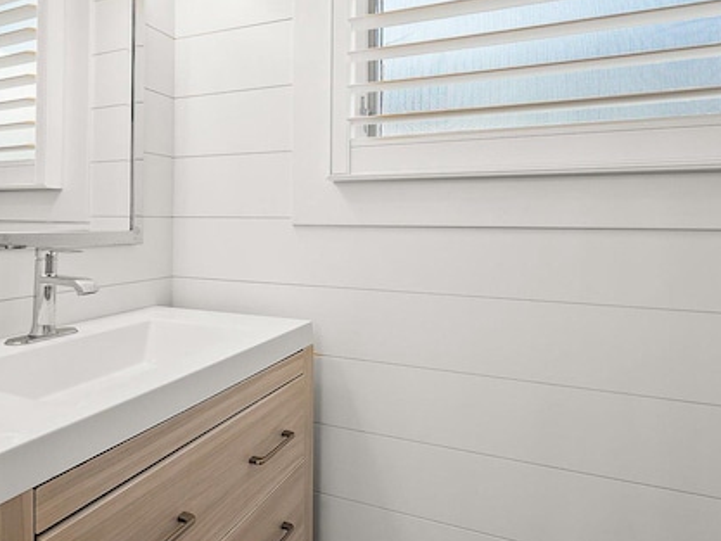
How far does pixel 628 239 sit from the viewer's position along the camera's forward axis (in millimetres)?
1023

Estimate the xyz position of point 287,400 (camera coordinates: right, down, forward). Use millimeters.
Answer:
(-145, 256, 1101)

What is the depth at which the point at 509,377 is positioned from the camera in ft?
3.72

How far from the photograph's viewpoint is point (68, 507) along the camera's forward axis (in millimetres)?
620

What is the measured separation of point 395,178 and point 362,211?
0.11 m

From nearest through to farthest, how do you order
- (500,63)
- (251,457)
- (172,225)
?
(251,457) < (500,63) < (172,225)

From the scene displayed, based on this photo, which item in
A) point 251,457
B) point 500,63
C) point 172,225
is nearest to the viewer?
point 251,457

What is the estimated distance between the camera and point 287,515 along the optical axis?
1.12 metres

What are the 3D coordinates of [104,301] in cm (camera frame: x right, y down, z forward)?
(-59, 7, 126)

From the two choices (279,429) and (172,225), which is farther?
(172,225)

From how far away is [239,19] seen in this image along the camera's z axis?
1324mm

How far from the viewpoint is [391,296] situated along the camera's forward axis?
3.98ft

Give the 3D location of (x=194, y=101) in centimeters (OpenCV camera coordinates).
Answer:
(-43, -44, 139)

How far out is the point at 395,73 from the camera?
1.24m

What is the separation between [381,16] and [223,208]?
0.59 meters

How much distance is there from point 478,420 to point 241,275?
65cm

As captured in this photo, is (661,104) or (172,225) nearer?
(661,104)

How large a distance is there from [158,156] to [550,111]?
3.10 feet

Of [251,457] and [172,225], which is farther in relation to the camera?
[172,225]

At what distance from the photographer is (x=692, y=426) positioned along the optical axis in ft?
3.34

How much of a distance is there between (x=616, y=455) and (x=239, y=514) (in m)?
0.70

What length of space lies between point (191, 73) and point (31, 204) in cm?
55

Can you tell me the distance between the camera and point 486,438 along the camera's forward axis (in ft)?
3.81
